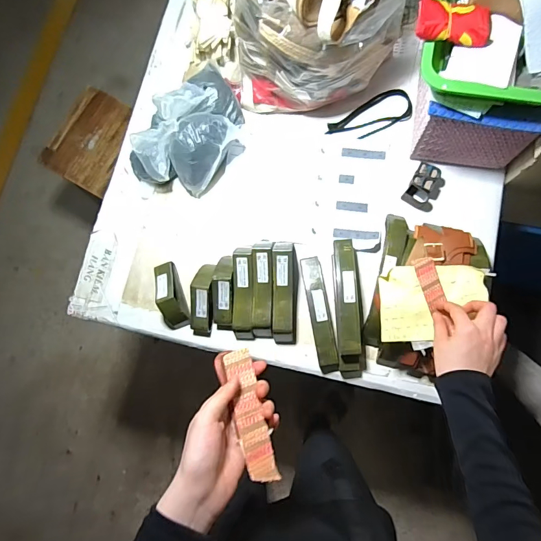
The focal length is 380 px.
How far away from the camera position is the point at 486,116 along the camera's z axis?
50.2cm

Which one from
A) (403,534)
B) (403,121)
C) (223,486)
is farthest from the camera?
(403,534)

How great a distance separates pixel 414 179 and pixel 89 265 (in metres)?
0.590

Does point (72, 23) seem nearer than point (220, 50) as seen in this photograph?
No

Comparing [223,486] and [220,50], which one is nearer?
[223,486]

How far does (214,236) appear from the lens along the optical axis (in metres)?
0.690

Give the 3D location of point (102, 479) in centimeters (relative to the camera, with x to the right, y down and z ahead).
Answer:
(-57.5, 71.5, 137.1)

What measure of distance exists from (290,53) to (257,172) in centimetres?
20.7

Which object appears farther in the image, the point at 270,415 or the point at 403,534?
the point at 403,534

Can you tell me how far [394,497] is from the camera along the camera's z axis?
130.0 cm

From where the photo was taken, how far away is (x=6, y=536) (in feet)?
4.533

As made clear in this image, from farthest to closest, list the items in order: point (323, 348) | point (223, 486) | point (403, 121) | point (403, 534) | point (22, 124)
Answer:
point (22, 124) → point (403, 534) → point (403, 121) → point (323, 348) → point (223, 486)

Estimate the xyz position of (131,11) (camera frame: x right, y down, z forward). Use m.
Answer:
(-0.568, -1.068, 1.542)

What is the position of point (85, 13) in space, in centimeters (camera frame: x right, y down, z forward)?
(-73.9, -103.6, 151.5)

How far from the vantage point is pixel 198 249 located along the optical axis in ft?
2.258

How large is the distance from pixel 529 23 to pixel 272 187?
0.426 m

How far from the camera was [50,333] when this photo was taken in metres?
1.439

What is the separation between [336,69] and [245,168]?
0.746 ft

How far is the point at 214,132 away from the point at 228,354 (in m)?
0.378

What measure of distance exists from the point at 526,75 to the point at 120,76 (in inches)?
58.23

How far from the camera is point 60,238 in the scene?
149.7 cm

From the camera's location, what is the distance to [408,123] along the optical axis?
668 millimetres

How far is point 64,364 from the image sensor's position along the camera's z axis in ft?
4.618
